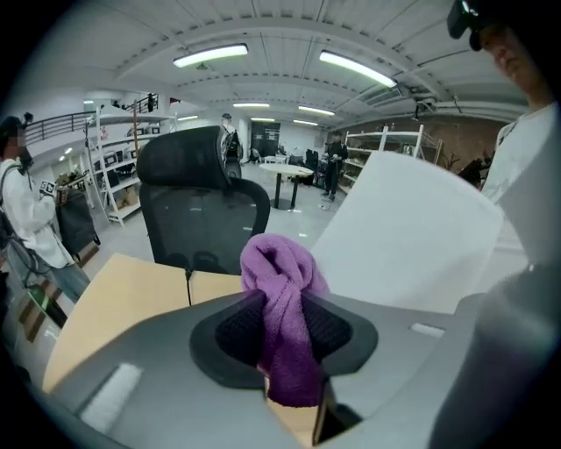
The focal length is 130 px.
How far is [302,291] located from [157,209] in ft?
1.75

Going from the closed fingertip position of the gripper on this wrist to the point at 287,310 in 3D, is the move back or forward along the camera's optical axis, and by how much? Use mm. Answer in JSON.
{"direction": "back", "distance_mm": 22}

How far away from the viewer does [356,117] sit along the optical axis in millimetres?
3760

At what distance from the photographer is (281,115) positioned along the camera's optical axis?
15.033ft

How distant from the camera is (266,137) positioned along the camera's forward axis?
501.9cm

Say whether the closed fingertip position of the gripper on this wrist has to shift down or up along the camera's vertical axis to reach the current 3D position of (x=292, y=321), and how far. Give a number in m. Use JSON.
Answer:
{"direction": "down", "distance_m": 0.020}

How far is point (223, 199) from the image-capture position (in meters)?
0.34

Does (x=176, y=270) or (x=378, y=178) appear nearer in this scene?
(x=378, y=178)

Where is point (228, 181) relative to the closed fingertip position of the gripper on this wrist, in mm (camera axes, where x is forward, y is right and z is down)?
(204, -139, -159)

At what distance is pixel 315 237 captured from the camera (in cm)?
192.2

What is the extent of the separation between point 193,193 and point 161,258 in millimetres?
313

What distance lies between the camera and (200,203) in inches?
13.79

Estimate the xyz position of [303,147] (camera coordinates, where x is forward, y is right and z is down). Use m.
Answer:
(5.162, 1.020, -3.257)

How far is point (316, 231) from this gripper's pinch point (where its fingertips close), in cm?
203.2

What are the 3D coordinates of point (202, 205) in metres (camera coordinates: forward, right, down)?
(0.351, -0.224, -0.052)

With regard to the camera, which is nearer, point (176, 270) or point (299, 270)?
point (299, 270)

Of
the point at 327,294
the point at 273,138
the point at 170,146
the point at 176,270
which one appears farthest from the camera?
the point at 273,138

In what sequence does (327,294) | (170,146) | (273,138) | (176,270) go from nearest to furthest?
(327,294)
(170,146)
(176,270)
(273,138)

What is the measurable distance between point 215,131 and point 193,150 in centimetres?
7.7

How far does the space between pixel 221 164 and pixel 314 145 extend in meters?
6.04

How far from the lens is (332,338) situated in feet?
0.20

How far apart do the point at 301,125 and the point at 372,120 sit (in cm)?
286.4

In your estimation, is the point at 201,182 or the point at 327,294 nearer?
the point at 327,294

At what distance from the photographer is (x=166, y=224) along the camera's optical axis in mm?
373

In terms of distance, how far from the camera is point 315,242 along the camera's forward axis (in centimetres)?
181.5

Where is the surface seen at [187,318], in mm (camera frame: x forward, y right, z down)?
(50, -47, 49)
